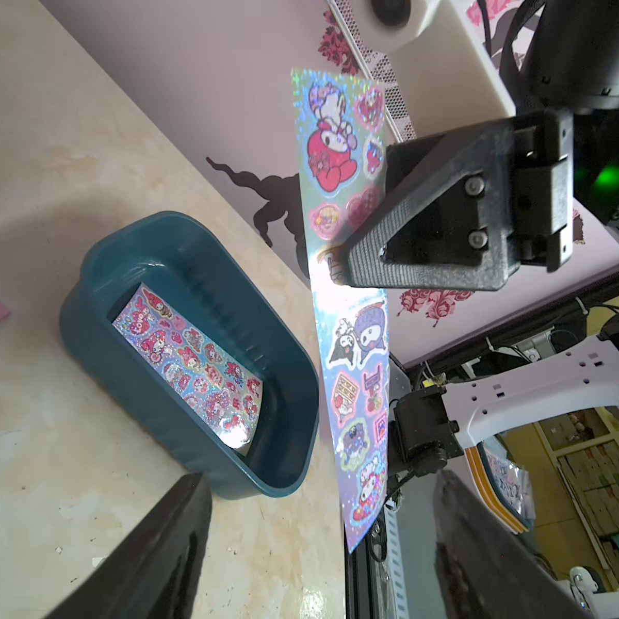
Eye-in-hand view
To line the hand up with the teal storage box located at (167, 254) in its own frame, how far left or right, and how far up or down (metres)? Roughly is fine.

Move the gripper 0.15 metres left and 0.04 metres down.

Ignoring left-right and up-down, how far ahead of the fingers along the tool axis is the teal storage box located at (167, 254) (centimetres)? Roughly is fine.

About 27 centimetres, forward only.

